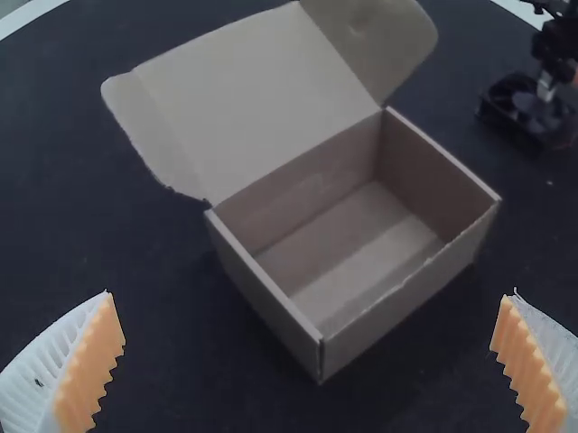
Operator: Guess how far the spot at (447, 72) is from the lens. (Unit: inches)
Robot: Approx. 22.1 in.
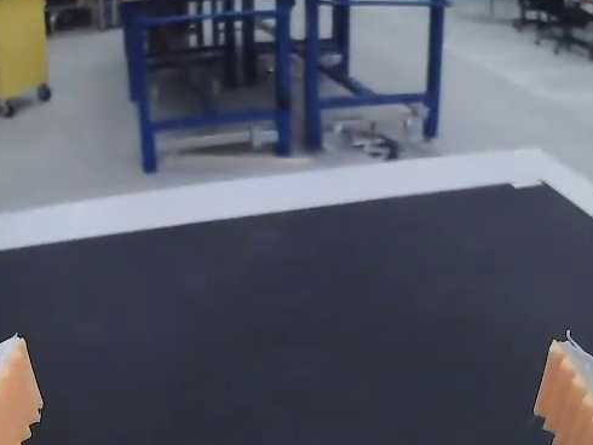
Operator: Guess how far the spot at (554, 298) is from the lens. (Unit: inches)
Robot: Approx. 31.1 in.
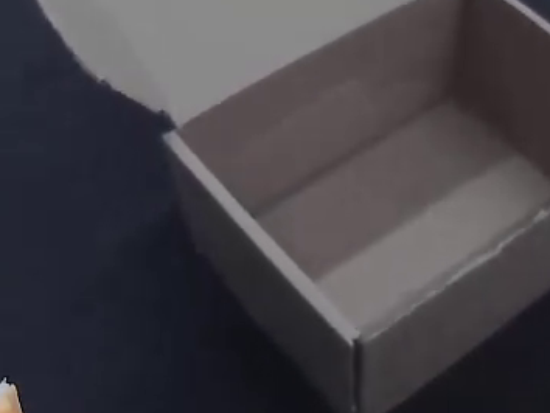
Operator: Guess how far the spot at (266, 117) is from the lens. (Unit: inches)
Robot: Approx. 15.0 in.
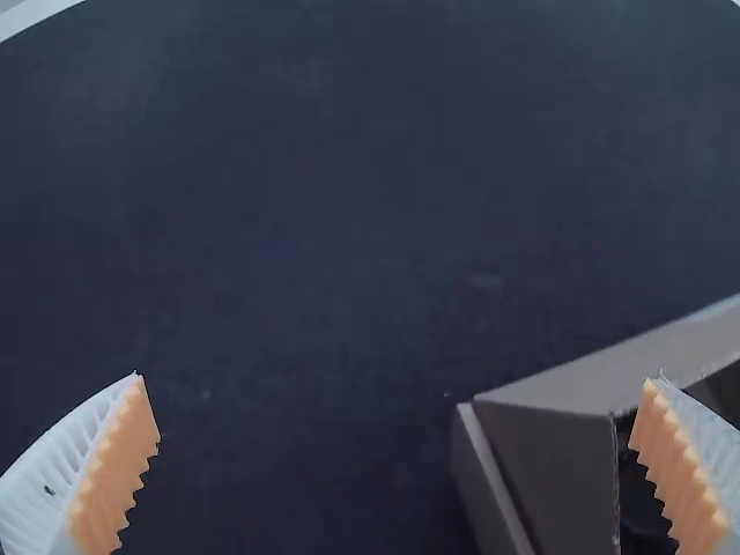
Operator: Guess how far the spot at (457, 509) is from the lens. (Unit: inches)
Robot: Approx. 12.4 in.
